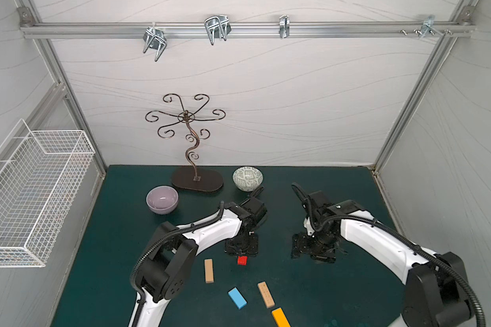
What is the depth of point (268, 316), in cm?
84.9
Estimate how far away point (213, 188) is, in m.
1.153
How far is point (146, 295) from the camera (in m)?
0.574
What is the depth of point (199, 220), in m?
0.636
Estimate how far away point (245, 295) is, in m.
0.885
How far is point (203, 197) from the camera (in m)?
1.162
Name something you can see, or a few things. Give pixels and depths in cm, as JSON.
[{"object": "right natural wood block", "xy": [269, 302], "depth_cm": 86.4}, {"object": "patterned white green bowl", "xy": [247, 178], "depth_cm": 118.9}, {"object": "blue block", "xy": [238, 299], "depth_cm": 87.2}, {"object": "brown metal jewelry stand", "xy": [208, 180], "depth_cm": 117.9}, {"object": "purple bowl", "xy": [162, 199], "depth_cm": 109.1}]
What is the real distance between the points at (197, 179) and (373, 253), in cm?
76.2
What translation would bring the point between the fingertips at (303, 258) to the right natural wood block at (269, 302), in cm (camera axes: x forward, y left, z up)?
-1.5, 10.8, -12.9
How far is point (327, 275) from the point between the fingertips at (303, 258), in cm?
11.0
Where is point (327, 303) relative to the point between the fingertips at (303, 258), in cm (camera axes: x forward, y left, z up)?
0.3, -7.3, -13.8
